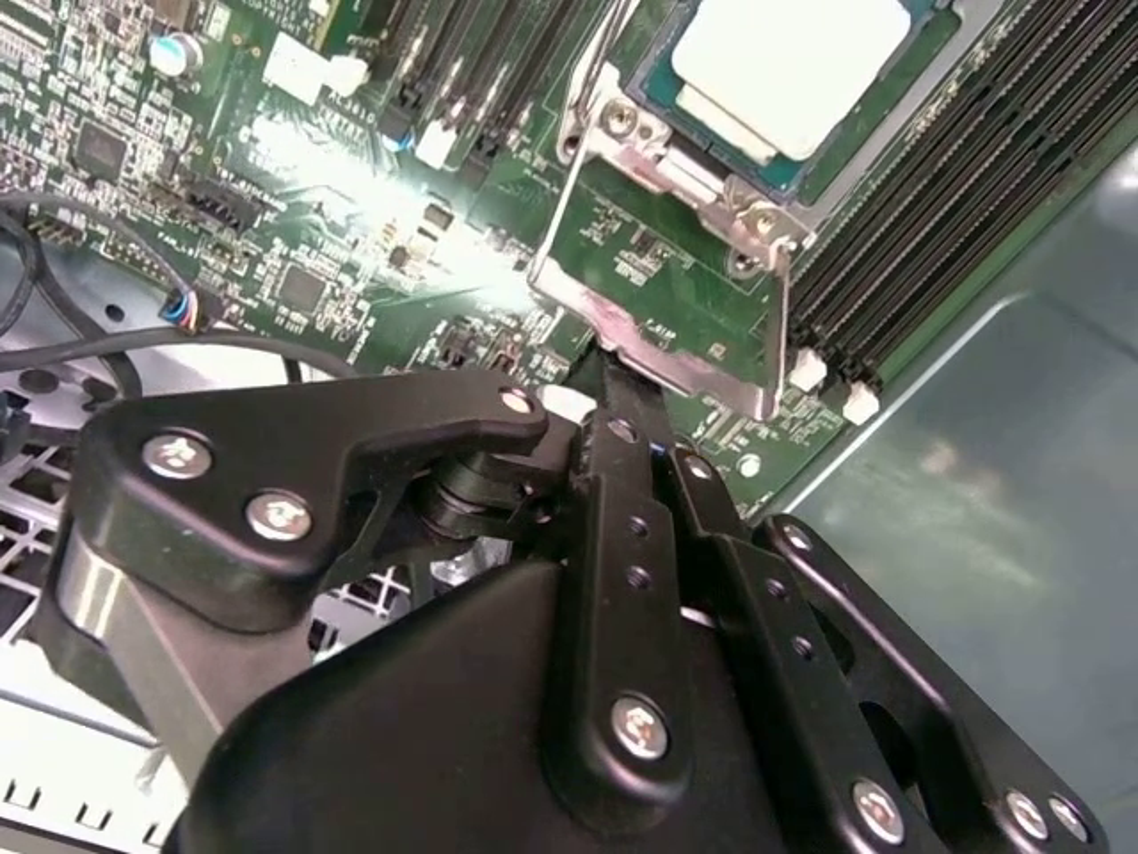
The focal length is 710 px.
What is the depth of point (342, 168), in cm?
18.2
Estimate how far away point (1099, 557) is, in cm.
23.9
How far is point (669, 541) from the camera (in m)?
0.094
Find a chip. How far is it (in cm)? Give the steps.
Location: (100, 152)
Edges: (89, 174), (110, 132)
Size in pixels = sqrt((110 - 89)^2 + (174 - 132)^2) = 47 px
Real size: about 1.3 cm
Depth = focal length * real size / size in pixels = 710 * 1.3 / 47 = 19.6 cm
